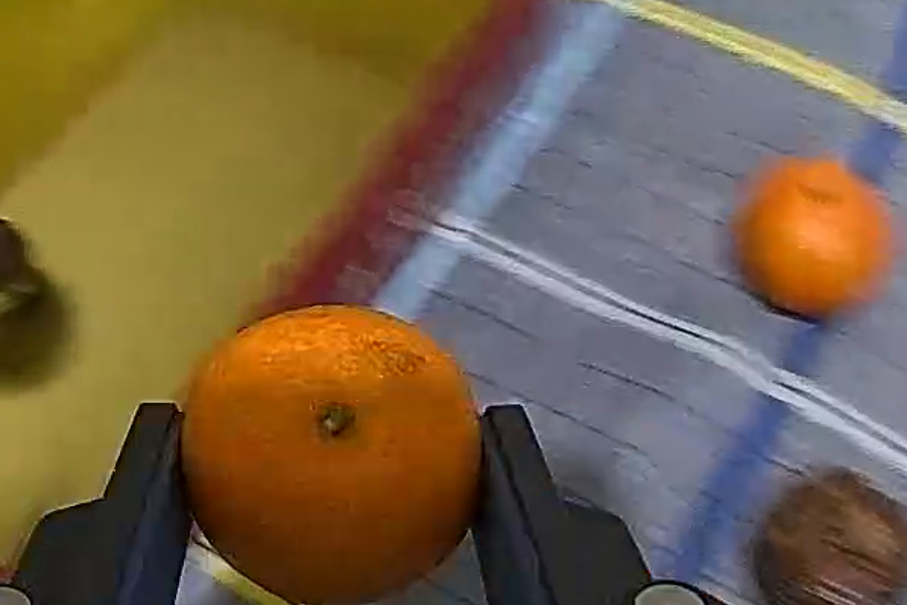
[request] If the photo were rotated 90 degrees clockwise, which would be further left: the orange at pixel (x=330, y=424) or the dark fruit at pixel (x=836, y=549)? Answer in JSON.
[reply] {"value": "the dark fruit"}
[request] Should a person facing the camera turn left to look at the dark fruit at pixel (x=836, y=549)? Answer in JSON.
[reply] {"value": "yes"}
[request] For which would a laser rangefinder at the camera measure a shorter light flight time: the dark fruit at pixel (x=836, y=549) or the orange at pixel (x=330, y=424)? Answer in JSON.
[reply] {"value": "the orange"}
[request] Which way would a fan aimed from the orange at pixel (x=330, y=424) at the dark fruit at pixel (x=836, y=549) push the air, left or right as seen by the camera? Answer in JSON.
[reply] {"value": "right"}
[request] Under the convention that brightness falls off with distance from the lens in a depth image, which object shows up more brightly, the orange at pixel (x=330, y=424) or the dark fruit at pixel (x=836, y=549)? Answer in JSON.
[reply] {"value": "the orange"}
